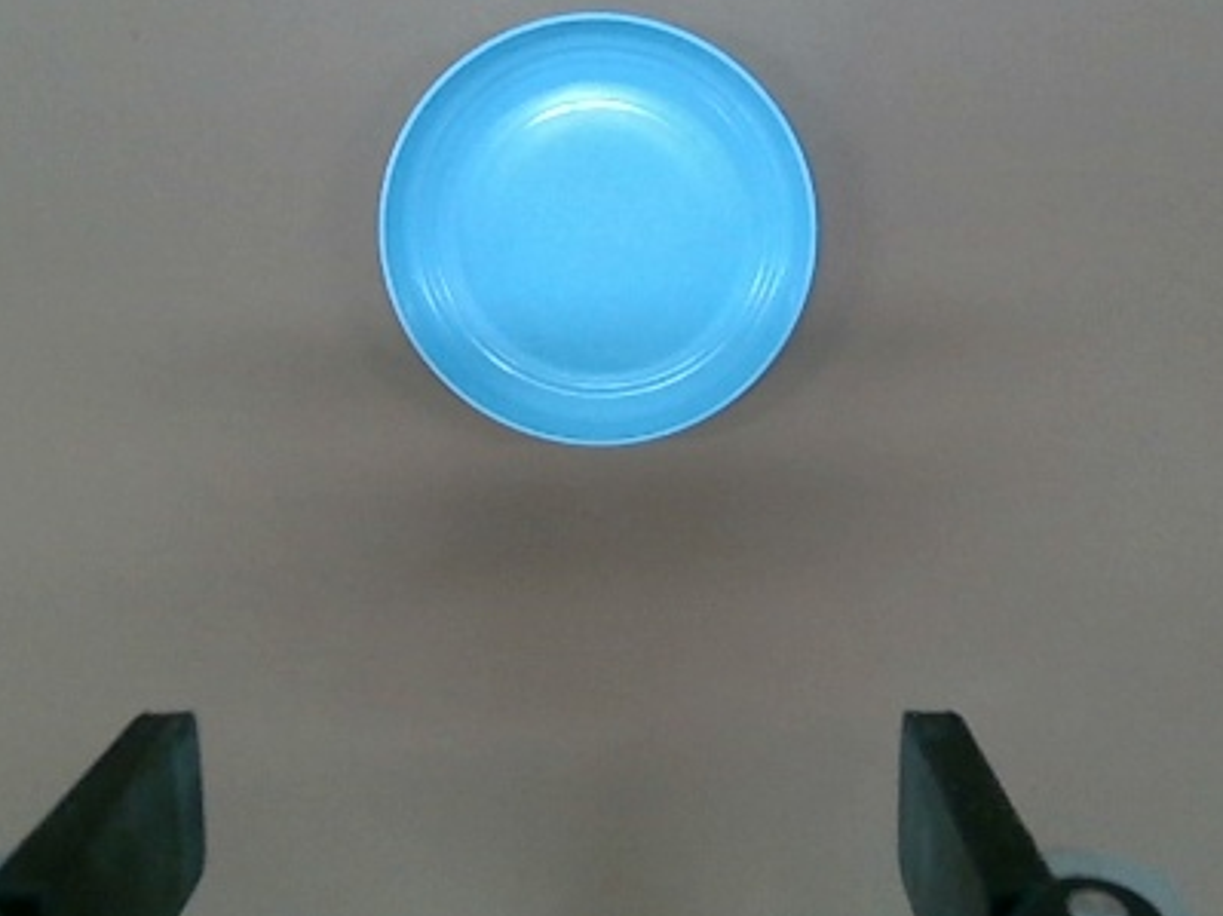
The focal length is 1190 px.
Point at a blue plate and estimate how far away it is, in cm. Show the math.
Pixel: (596, 197)
Endpoints: (381, 228), (813, 228)
Span in the image = 813 - 381 = 432 px
Real span ≈ 19.5 cm
Depth = focal length * real span / span in the image = 1190 * 19.5 / 432 = 53.7 cm
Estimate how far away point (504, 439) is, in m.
0.578
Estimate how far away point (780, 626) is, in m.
0.595
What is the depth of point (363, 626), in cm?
59.5
